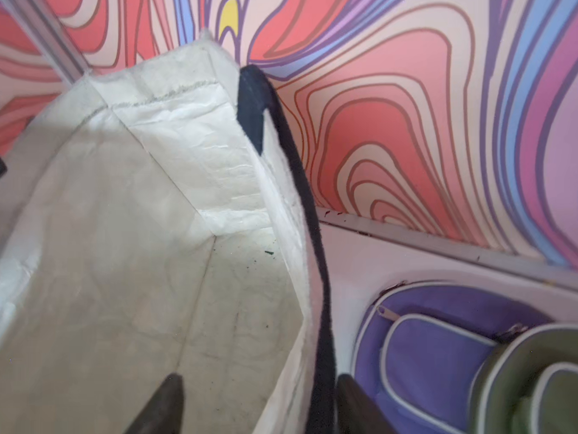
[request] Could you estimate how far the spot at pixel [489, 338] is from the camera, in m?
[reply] 0.268 meters
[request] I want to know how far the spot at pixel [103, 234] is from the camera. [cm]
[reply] 27.4 centimeters
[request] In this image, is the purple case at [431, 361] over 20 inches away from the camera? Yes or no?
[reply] no
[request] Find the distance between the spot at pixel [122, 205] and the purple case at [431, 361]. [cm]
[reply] 33.5 centimeters
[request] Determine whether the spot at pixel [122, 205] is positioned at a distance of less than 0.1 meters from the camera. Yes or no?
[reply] no
